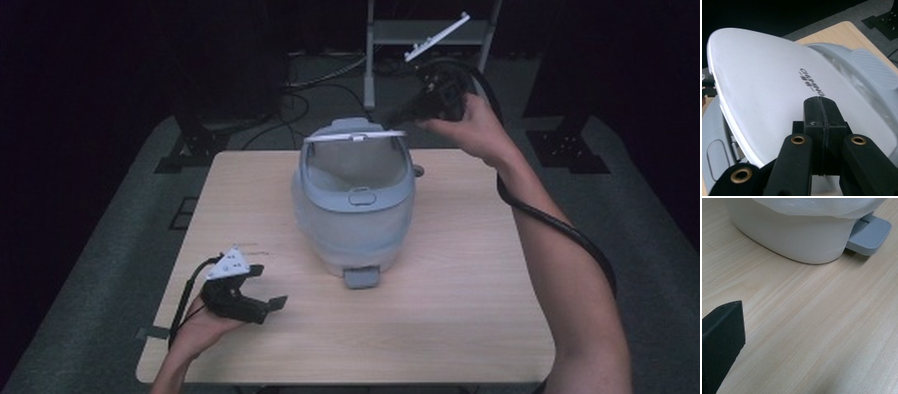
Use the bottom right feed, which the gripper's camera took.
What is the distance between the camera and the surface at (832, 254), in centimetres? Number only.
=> 21.4
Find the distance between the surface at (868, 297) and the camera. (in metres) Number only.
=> 0.204
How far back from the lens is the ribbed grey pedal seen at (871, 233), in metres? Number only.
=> 0.223
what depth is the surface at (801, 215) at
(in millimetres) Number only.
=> 159
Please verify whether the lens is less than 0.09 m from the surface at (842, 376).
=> No.
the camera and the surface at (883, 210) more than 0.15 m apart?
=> Yes.
